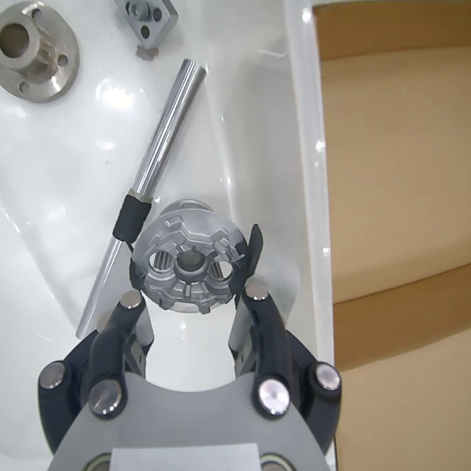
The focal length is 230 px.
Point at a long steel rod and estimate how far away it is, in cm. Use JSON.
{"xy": [163, 140], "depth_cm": 15.2}
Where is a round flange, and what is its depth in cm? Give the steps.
Pixel: (32, 62)
Edge pixels: (1, 13), (64, 93)
Apparent size = √((64 − 1)² + (93 − 13)²) = 102 px
Physical size ≈ 5.4 cm
Distance from the camera = focal length × physical size ÷ apparent size = 230 × 5.4 ÷ 102 = 12.2 cm
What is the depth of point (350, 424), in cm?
16.8
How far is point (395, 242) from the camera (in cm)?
19.9
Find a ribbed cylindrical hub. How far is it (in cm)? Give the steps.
Pixel: (184, 248)
Edge pixels: (147, 227), (235, 293)
Apparent size = √((235 − 147)² + (293 − 227)²) = 110 px
Physical size ≈ 5.4 cm
Distance from the camera = focal length × physical size ÷ apparent size = 230 × 5.4 ÷ 110 = 11.3 cm
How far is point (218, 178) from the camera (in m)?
0.172
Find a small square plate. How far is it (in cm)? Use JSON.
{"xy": [144, 9], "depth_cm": 11.6}
